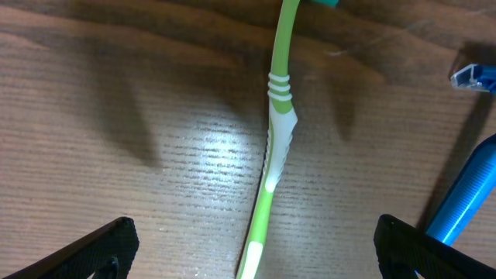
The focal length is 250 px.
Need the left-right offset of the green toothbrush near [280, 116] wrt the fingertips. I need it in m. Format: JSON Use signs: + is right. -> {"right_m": 0.013}
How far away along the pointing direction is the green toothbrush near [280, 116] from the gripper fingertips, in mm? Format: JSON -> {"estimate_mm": 22}
